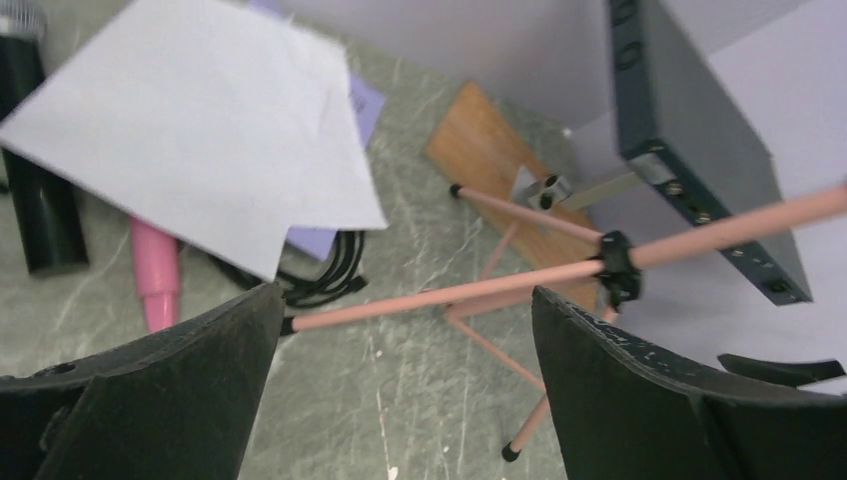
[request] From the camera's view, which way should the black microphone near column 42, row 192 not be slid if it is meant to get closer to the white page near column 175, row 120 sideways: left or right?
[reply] left
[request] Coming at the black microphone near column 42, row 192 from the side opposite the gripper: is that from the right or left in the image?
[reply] left
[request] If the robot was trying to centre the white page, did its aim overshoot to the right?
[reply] yes
